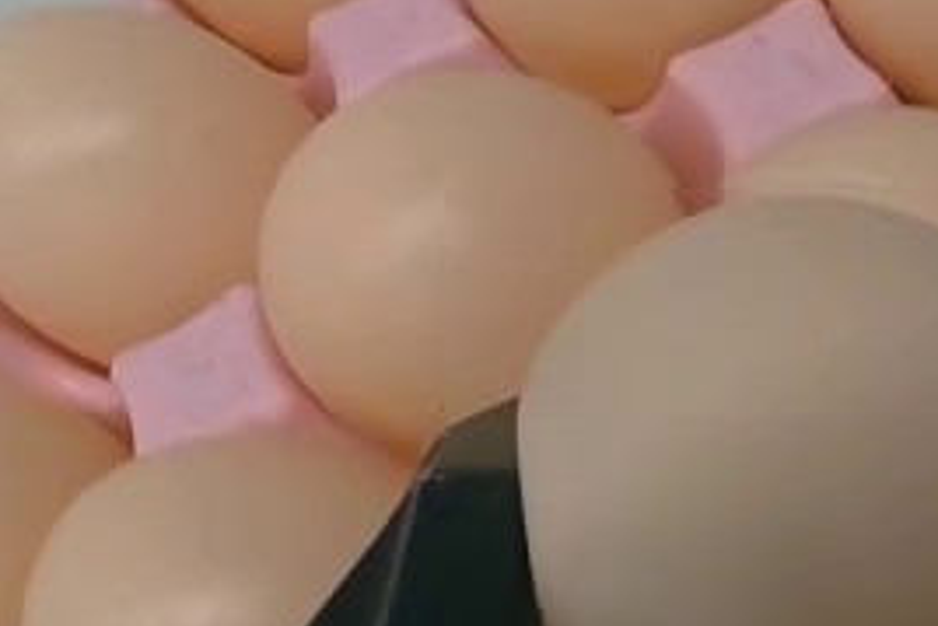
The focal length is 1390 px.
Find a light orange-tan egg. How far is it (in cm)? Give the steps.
Location: (113, 145)
Edge pixels: (31, 320), (180, 22)
Span in the image = sqrt((180 - 31)^2 + (320 - 22)^2) = 333 px
Real span: about 3.6 cm
Distance from the camera = focal length * real span / span in the image = 1390 * 3.6 / 333 = 15.0 cm
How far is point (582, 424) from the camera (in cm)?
7.4
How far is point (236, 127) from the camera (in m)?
0.147
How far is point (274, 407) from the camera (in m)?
0.124
